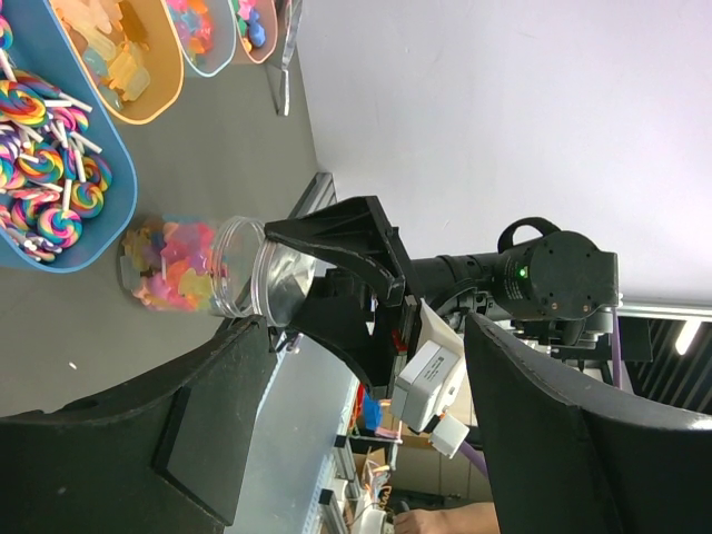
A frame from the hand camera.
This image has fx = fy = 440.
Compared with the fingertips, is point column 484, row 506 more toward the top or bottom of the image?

Point column 484, row 506 is closer to the bottom edge than the fingertips.

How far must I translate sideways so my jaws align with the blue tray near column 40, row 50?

That's 18.8 centimeters left.

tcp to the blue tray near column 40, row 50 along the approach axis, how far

Looks like 17.2 centimeters.

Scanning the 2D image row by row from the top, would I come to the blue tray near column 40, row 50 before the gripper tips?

Yes.

